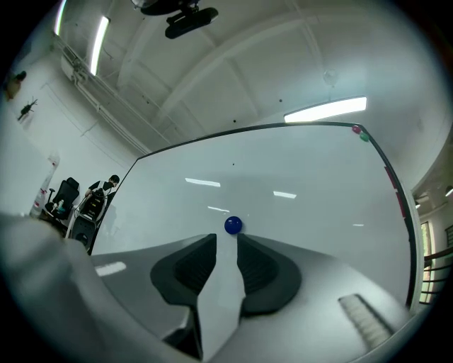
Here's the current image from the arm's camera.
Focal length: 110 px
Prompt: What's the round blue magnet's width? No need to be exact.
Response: 29 mm.

